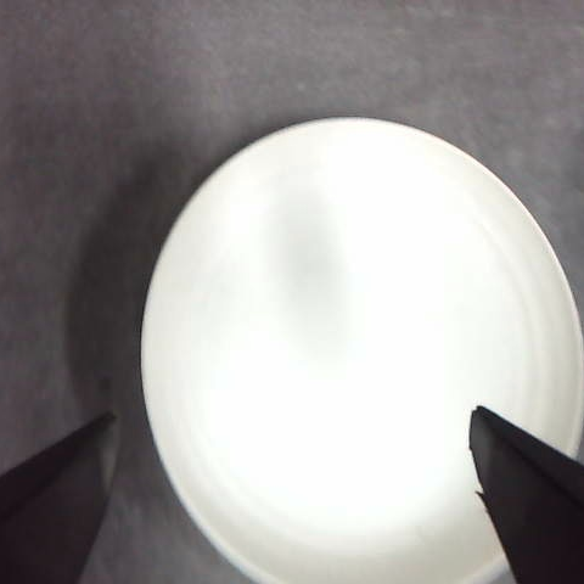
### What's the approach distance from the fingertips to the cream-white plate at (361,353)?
Approximately 13 centimeters

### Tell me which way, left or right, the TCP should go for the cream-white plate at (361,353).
Right

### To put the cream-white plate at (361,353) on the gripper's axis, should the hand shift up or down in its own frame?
Down

